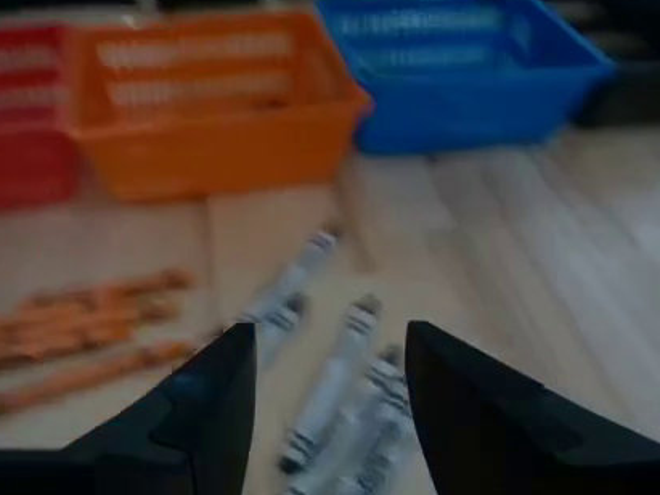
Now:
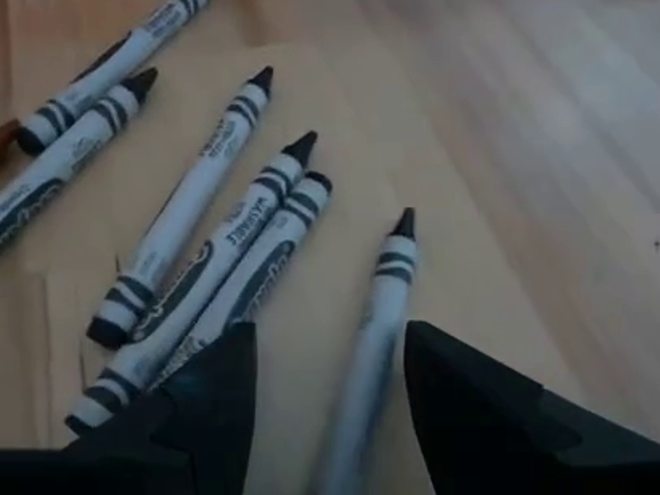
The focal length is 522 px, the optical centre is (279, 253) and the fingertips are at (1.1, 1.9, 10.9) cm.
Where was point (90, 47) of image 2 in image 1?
[263, 273]
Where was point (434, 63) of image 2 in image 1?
[479, 294]
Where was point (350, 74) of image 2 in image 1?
[425, 300]
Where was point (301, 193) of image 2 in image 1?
[396, 392]
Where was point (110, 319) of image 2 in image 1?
[292, 458]
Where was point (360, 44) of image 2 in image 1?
[431, 277]
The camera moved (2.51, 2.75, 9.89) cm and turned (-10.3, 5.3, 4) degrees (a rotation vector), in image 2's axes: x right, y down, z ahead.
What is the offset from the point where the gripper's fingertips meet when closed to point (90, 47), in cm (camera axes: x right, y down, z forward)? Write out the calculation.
Match in image 1: (263, 273)
Lens distortion: small
Corrected for the turn = (263, 273) rotated by (10.3, -5.3, -4) degrees = (212, 181)
Parallax in y = 181 - 47 = 134 px
Pixels from centre = 181 - 253 = -72 px
Depth = (focal length × move down - pixels from centre × move ahead) / parallax = (522 × 2.75 - (-72) × 9.89) / 134 = (1435.5 - (-712.08)) / 134 = 2147.58 / 134 = 16.0 cm
Right of the camera = (x - centre x) × depth / focal length = (90 - 279) × 16.0 / 522 = -5.8 cm
Down from the camera = (y - centre y) × depth / focal length = (47 - 253) × 16.0 / 522 = -6.3 cm
From the fingertips = (right, down, depth) - fingertips = (-5.8, -6.3, 16.0) - (1.1, 1.9, 10.9) = (-6.9, -8.2, 5.1) cm
If I closed now, would that point be between the fingertips? no
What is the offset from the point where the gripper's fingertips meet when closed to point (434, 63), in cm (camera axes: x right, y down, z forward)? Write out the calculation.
Match in image 1: (479, 294)
Lens distortion: small
Corrected for the turn = (479, 294) rotated by (10.3, -5.3, -4) degrees = (425, 188)
Parallax in y = 188 - 63 = 125 px
Pixels from centre = 188 - 253 = -65 px
Depth = (focal length × move down - pixels from centre × move ahead) / parallax = (522 × 2.75 - (-65) × 9.89) / 125 = (1435.5 - (-642.85)) / 125 = 2078.35 / 125 = 16.6 cm
Right of the camera = (x - centre x) × depth / focal length = (434 - 279) × 16.6 / 522 = 4.9 cm
Down from the camera = (y - centre y) × depth / focal length = (63 - 253) × 16.6 / 522 = -6.0 cm
From the fingertips = (right, down, depth) - fingertips = (4.9, -6.0, 16.6) - (1.1, 1.9, 10.9) = (3.8, -7.9, 5.7) cm
If I closed now, would that point be between the fingertips? no
